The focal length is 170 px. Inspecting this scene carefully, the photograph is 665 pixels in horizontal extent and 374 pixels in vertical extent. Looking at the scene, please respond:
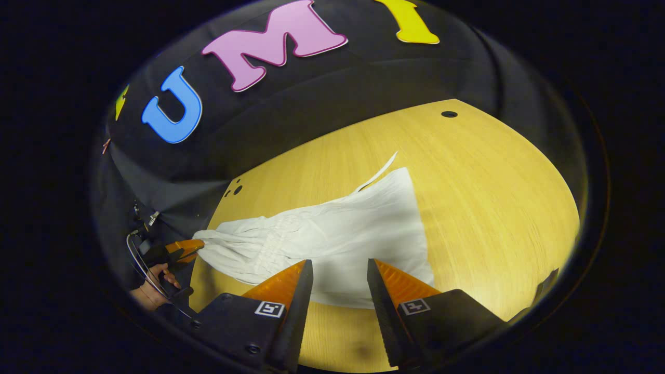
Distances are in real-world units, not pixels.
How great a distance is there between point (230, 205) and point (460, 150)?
0.84 metres

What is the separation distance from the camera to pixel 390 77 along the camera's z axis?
42.3 centimetres

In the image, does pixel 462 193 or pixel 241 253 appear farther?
pixel 241 253

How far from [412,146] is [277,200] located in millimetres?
427

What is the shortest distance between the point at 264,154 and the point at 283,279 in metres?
0.66

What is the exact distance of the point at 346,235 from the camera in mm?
281

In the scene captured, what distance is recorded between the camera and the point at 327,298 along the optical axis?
0.681 feet

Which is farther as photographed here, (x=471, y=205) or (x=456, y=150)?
(x=456, y=150)

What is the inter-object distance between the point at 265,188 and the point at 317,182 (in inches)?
9.10

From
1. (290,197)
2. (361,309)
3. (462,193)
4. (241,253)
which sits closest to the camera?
(361,309)

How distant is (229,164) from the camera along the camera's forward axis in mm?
653

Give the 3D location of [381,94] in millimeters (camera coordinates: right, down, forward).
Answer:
(171, -396, 489)

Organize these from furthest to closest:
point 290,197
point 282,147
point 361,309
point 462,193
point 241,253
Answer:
point 282,147 > point 290,197 > point 241,253 > point 462,193 > point 361,309

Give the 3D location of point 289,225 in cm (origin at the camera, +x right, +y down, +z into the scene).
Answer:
(-10.2, 8.9, 36.7)

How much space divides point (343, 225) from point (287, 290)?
21.4cm

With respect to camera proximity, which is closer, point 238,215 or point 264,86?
point 264,86

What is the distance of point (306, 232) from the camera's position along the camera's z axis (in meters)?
0.33

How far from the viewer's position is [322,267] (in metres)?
0.25

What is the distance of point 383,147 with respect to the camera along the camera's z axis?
17.38 inches

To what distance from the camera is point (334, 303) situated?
0.656ft

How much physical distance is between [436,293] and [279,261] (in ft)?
0.98

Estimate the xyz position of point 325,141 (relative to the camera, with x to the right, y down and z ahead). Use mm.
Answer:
(-32, -221, 628)

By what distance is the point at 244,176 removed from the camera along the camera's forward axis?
2.553 ft
